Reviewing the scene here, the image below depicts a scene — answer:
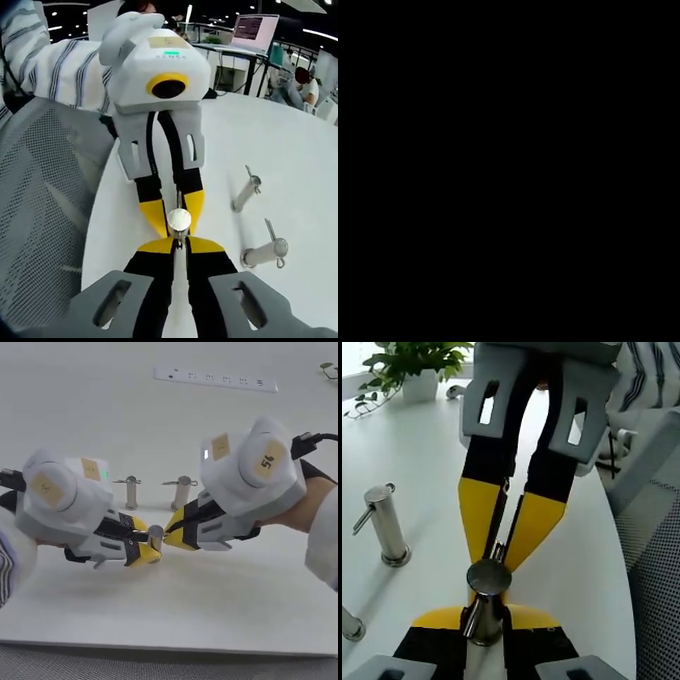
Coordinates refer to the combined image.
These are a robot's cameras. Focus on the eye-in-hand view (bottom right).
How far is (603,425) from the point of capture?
98 millimetres

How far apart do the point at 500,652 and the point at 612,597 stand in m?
0.104

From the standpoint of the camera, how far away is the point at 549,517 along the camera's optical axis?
0.102 meters

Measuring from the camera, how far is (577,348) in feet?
0.282

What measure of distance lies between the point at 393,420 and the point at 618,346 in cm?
56.7

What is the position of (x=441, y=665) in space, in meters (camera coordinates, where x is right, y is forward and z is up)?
(-0.023, 0.061, -0.055)

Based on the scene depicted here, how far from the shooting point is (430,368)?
59.4 centimetres

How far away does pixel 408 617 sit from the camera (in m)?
0.126

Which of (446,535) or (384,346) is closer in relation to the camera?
(446,535)

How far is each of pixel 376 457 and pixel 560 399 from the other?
322 millimetres

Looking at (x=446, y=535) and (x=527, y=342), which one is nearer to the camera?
(x=527, y=342)

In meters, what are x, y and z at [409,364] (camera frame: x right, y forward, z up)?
(-0.315, 0.546, 0.486)

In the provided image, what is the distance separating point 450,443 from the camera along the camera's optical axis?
37.3 centimetres

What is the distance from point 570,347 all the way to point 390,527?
15.9 centimetres

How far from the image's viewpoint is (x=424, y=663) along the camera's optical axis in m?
0.060

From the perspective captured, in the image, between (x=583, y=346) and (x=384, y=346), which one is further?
(x=384, y=346)

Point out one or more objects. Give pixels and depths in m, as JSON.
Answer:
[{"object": "cotter pin", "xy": [493, 563], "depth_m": 0.095}]

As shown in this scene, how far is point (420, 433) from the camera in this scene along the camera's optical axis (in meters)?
0.404
